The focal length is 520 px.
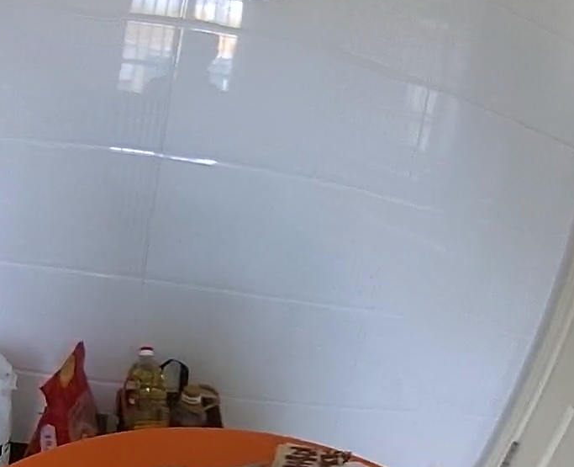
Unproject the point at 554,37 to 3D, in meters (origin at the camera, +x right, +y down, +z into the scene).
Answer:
(0.603, -0.442, 1.016)

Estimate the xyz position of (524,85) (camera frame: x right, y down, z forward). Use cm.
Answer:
(51.6, -32.4, 103.3)

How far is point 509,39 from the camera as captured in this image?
99.8 centimetres

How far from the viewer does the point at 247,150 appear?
951 millimetres

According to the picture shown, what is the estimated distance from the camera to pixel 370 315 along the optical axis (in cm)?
109.9

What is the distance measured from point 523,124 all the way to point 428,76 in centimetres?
25.2

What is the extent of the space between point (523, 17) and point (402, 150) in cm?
41.8

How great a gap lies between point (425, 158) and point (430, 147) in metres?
0.024

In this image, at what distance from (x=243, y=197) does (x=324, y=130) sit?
19.6cm

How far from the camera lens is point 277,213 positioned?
994 mm

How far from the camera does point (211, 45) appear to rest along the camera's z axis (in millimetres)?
889

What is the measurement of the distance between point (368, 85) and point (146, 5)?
419 mm

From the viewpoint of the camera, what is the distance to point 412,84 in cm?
98.2

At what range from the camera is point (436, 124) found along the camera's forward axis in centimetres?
101.4

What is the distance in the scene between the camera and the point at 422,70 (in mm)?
980

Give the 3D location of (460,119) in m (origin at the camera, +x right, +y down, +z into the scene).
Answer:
(0.355, -0.234, 1.022)

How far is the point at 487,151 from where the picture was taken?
41.47 inches

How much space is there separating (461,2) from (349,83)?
30.5 cm
